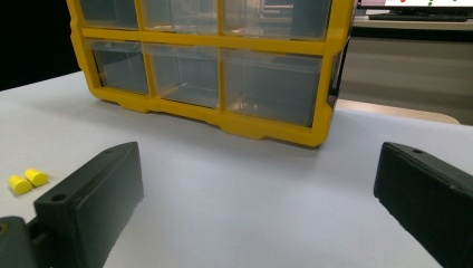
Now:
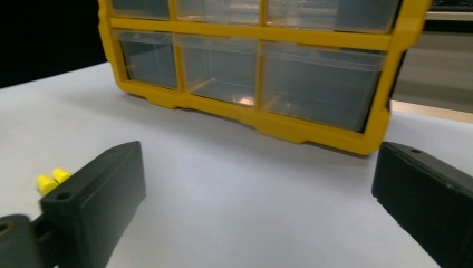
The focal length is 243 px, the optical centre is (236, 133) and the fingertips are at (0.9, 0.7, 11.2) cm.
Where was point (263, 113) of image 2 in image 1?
[226, 113]
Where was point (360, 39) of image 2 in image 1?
[301, 46]
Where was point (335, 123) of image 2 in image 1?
[288, 120]
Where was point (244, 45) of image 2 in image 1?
[206, 52]
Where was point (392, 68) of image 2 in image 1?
[327, 70]
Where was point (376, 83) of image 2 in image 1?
[317, 83]
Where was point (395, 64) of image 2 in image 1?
[329, 66]
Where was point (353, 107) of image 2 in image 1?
[301, 105]
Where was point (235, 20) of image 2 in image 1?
[198, 30]
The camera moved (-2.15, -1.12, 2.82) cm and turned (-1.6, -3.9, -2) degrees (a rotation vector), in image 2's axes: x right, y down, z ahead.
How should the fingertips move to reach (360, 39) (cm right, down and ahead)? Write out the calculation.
Same point in image 1: (301, 46)
Lens distortion: small
Corrected for the turn = (301, 46) rotated by (1.6, 3.9, 2) degrees = (323, 39)
Parallax in x = 323 - 360 = -37 px
Pixels from centre = 323 - 236 = 87 px
Depth = (focal length * move right - pixels from centre * move ahead) / parallax = (243 * (-2.15) - 87 * 2.82) / (-37) = (-522.45 - 245.34) / (-37) = -767.79 / (-37) = 20.8 cm
Right of the camera ≈ 10.8 cm
Down from the camera ≈ -8.1 cm
Offset = (right, down, depth) - fingertips = (10.8, -8.1, 20.8) - (0.9, 0.7, 11.2) = (9.9, -8.8, 9.6) cm
Between the fingers? no
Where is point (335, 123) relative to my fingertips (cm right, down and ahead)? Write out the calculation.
Same point in image 1: (288, 120)
Lens distortion: small
Corrected for the turn = (288, 120) rotated by (1.6, 3.9, 2) degrees = (306, 115)
Parallax in x = 306 - 335 = -29 px
Pixels from centre = 306 - 236 = 70 px
Depth = (focal length * move right - pixels from centre * move ahead) / parallax = (243 * (-2.15) - 70 * 2.82) / (-29) = (-522.45 - 197.4) / (-29) = -719.85 / (-29) = 24.8 cm
Right of the camera = (x - centre x) * depth / focal length = (335 - 236) * 24.8 / 243 = 10.1 cm
Down from the camera = (y - centre y) * depth / focal length = (123 - 133) * 24.8 / 243 = -1.0 cm
Offset = (right, down, depth) - fingertips = (10.1, -1.0, 24.8) - (0.9, 0.7, 11.2) = (9.2, -1.7, 13.6) cm
Between the fingers? no
